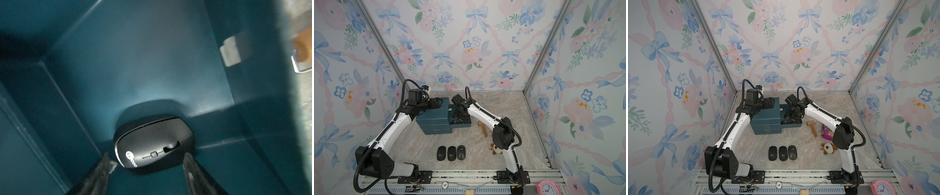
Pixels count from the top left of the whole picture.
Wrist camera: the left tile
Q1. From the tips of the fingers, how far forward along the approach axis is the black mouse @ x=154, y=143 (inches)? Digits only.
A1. 1.0

